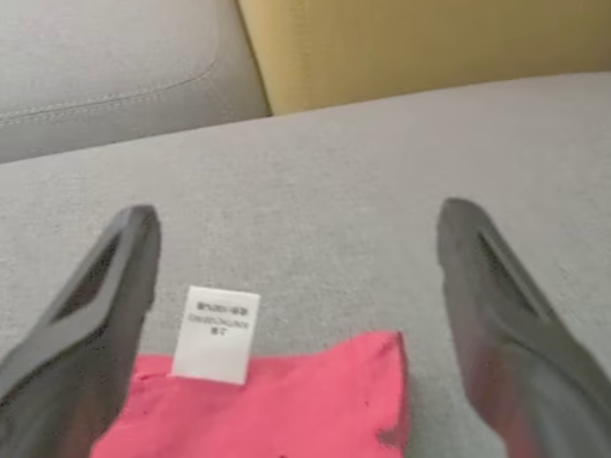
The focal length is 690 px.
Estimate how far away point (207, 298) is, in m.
0.246
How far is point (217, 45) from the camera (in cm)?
65.1
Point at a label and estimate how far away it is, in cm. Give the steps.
Position in the image: (215, 336)
Opposite edges: (208, 378), (223, 289)
Span in the image = sqrt((223 - 208)^2 + (378 - 289)^2) = 90 px
Physical span: about 3.1 cm
Depth = focal length * physical span / span in the image = 690 * 3.1 / 90 = 23.8 cm
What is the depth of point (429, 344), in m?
0.259
